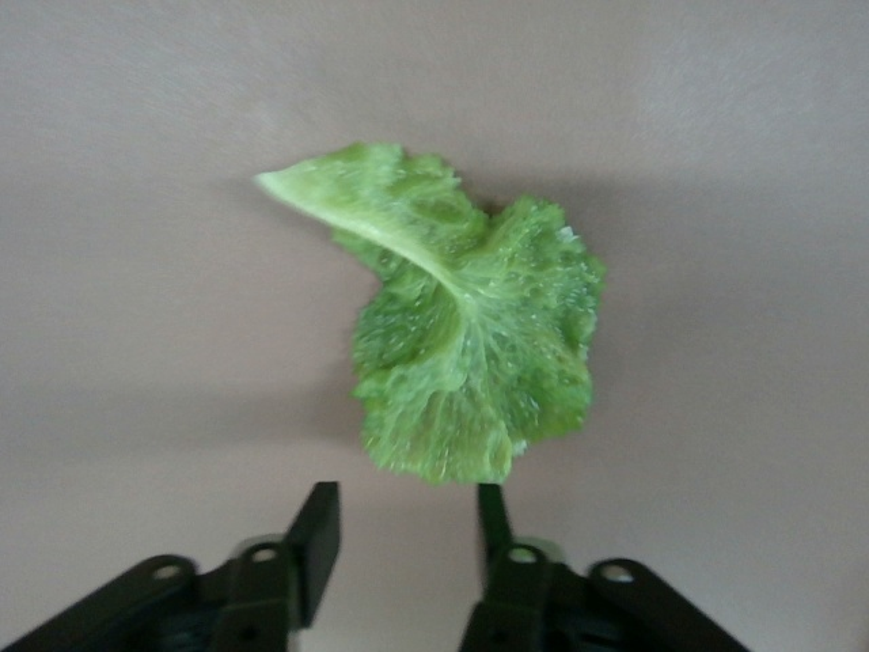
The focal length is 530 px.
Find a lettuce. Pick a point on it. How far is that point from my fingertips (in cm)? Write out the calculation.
Where the fingertips would meet: pixel (405, 530), depth: about 16.4 cm
Lettuce: pixel (471, 336), depth: about 22.1 cm
Ahead = object depth - fingertip depth = 22.1 - 16.4 = 5.7 cm
Right of the fingertips: about 2.4 cm
Down from the fingertips: about -6.0 cm
Total distance = sqrt(ahead^2 + right^2 + down^2) = sqrt(5.7^2 + 2.4^2 + (-6.0)^2) = 8.6 cm
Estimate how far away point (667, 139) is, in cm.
22.1
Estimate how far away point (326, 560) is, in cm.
14.5
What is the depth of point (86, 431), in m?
0.237
